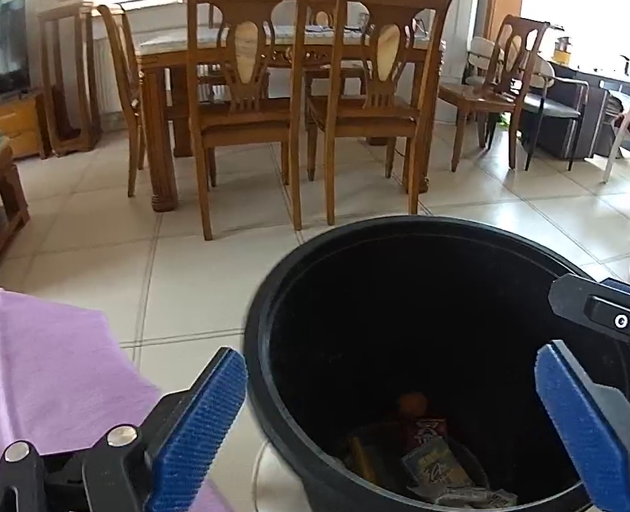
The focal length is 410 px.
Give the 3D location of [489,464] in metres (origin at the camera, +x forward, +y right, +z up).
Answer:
(0.379, 0.179, -0.229)

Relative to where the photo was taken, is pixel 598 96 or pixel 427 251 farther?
pixel 598 96

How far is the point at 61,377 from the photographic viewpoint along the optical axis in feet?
0.706

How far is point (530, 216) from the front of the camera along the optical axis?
1925 mm

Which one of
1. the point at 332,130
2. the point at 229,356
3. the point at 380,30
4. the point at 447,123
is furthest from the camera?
the point at 447,123

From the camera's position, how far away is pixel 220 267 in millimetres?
1507

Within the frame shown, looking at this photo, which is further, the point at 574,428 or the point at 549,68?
the point at 549,68

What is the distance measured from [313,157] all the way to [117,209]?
1035mm

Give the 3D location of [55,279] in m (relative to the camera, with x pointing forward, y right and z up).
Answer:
(1.427, -1.055, -0.102)

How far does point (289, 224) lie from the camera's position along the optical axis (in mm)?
1763

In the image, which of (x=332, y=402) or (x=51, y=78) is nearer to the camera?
(x=332, y=402)

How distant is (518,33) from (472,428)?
8.368 feet

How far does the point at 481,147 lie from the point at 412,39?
1576 millimetres

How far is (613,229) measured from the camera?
5.976 feet

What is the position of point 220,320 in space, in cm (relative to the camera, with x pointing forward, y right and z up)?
(128.4, -30.2, -20.1)

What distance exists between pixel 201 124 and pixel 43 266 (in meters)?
0.912

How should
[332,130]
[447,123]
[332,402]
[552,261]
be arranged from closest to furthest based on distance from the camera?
[552,261], [332,402], [332,130], [447,123]

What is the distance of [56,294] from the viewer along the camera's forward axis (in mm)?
1357

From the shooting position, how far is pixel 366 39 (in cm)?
137.6

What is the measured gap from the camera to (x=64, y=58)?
7.870 feet

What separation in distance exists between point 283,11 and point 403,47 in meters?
2.036

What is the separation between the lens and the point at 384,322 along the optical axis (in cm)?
37.7

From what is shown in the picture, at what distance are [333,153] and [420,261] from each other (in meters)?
1.331
